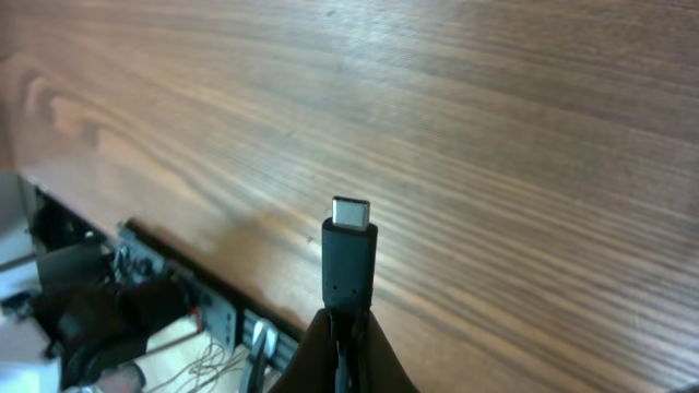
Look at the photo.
checking depth order, the spot at pixel [200, 176] or the spot at pixel [531, 274] nearer the camera? Answer: Of the spot at pixel [200, 176] and the spot at pixel [531, 274], the shallower in depth is the spot at pixel [531, 274].
Which one is more in the foreground, the spot at pixel [223, 340] or the spot at pixel [641, 337]? Answer: For the spot at pixel [223, 340] versus the spot at pixel [641, 337], closer to the camera is the spot at pixel [641, 337].
Which sits in front relative to the camera, the spot at pixel [630, 223] or the spot at pixel [45, 167]? Answer: Of the spot at pixel [630, 223] and the spot at pixel [45, 167], the lower depth value goes to the spot at pixel [630, 223].
Please compute the straight-line distance between the spot at pixel [45, 167] and the spot at pixel [641, 337]. In m, please. Answer: The spot at pixel [45, 167] and the spot at pixel [641, 337] are 0.821 m apart.
How long would a straight line from the spot at pixel [223, 340] to the spot at pixel [630, 223] be? In m, please. Answer: Straight-line distance, the spot at pixel [223, 340] to the spot at pixel [630, 223]: 0.387 m.
Please tell me the depth of the spot at pixel [637, 165] as seen from the camera. In m, please. Answer: The camera is separated from the spot at pixel [637, 165] by 0.192 m.
Give me the direct distance from the spot at pixel [531, 274] to the spot at pixel [637, 165]. In m, please. Answer: The estimated distance from the spot at pixel [637, 165] to the spot at pixel [531, 274] is 0.090 m.
